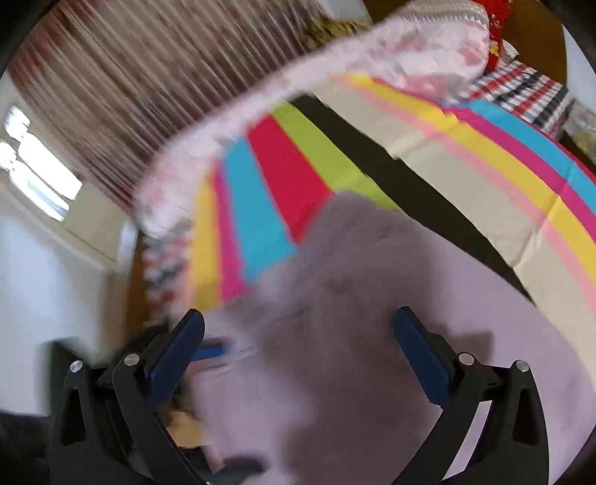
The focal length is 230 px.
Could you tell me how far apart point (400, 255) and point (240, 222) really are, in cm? approx 22.4 centimeters
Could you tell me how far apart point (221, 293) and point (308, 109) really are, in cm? approx 32.4 centimeters
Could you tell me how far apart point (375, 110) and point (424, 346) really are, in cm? approx 33.0 centimeters
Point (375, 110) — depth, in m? Estimated at 0.288 meters.
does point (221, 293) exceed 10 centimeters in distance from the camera Yep
